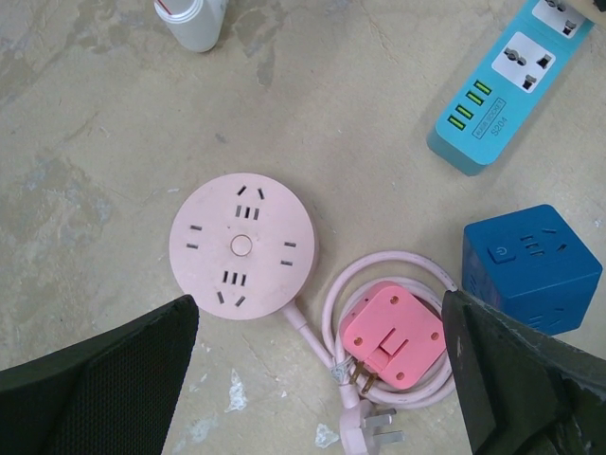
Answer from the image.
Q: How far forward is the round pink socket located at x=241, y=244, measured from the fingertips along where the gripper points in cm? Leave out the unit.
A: 9.7
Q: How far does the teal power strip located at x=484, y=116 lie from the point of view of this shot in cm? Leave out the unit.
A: 27.8
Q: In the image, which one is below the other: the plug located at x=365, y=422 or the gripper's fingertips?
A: the plug located at x=365, y=422
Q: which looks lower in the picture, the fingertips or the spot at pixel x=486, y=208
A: the fingertips
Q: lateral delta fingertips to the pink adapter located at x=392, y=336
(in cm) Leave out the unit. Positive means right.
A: +3.8
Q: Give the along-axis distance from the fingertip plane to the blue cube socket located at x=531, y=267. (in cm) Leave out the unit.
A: 5.4
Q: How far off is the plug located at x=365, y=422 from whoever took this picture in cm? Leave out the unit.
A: 26.3
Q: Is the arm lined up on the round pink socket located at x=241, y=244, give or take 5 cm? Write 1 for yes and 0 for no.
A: 0
